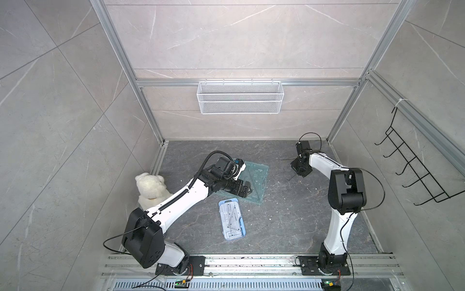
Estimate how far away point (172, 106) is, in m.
1.067
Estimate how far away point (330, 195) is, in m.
0.585
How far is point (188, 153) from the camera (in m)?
1.159
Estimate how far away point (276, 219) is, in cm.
88.5
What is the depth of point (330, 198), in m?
0.607
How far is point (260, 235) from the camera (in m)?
0.834
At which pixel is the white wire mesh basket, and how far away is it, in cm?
(260, 99), 90.0 cm
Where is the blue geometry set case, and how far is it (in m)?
(233, 225), 0.849 m
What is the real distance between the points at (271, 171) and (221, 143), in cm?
39.5
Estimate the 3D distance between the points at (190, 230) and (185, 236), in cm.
3.3
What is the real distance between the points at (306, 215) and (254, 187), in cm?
29.6
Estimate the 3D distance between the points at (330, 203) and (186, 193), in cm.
47.4
